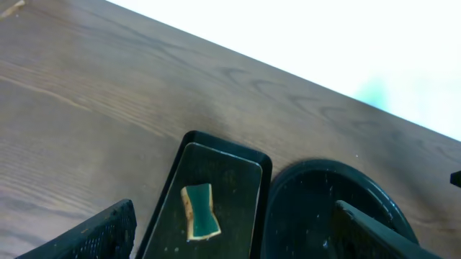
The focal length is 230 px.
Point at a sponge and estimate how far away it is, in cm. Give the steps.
Position in the image: (204, 229)
Opposite edges: (197, 186), (204, 238)
Size in the image = √((204 − 197)² + (238 − 186)²) = 52 px
True size ≈ 8.8 cm
Distance = focal length × true size / size in the image = 230 × 8.8 / 52 = 38.9 cm
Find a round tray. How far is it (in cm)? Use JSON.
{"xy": [315, 183], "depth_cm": 52.2}
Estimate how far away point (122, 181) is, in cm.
42.0
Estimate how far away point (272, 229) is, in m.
0.439
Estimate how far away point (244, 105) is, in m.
0.595
